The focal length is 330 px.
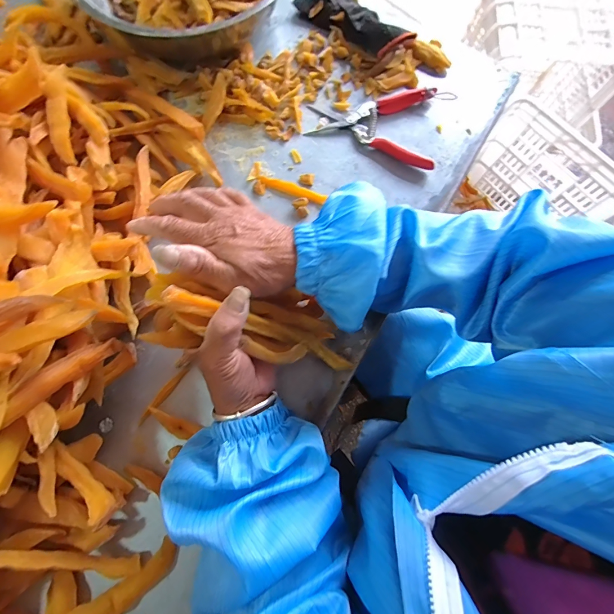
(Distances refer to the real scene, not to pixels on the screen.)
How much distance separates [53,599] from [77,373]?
0.22 m

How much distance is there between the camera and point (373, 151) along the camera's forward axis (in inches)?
17.68

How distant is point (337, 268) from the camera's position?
0.901 ft

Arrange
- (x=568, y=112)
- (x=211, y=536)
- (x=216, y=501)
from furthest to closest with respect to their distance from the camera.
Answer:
1. (x=568, y=112)
2. (x=216, y=501)
3. (x=211, y=536)

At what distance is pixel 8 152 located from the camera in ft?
1.12

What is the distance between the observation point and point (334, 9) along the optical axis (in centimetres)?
49.3

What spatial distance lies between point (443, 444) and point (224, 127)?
1.533 feet

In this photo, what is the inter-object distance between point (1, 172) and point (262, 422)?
13.98 inches

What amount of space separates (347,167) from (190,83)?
0.26 meters

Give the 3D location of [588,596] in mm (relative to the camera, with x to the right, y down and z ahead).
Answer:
(135, 139, 161)

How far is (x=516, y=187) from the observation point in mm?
852

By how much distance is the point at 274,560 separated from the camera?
9.75 inches

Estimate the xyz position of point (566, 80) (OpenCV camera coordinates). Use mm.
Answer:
(775, -674, 997)

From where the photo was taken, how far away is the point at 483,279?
0.898 ft

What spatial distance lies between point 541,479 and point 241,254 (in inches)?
9.57

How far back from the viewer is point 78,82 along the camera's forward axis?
1.348 feet

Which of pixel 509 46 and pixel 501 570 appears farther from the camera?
pixel 509 46

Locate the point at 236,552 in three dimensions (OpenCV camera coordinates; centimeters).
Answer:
(-5.1, 17.8, 24.2)

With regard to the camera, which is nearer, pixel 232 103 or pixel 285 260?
pixel 285 260

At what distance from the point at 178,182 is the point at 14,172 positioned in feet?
0.51

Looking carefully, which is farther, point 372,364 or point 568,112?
point 568,112

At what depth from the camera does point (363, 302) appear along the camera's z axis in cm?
27.5

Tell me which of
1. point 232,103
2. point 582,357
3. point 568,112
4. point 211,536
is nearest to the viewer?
point 582,357
